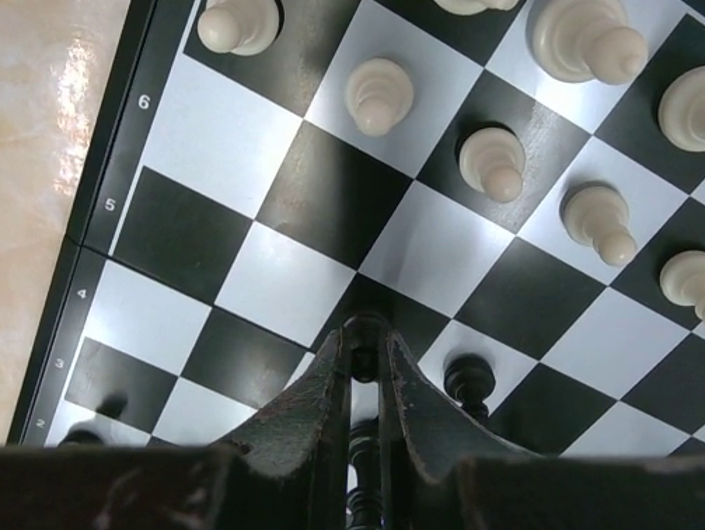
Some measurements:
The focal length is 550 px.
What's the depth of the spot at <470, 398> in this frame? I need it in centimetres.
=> 15.8 centimetres
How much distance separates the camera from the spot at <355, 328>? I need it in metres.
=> 0.158 metres
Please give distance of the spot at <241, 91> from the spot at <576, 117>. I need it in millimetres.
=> 80 millimetres
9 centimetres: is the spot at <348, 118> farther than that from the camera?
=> yep
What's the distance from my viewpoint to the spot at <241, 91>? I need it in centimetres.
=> 13.3 centimetres
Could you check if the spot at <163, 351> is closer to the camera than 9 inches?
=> yep
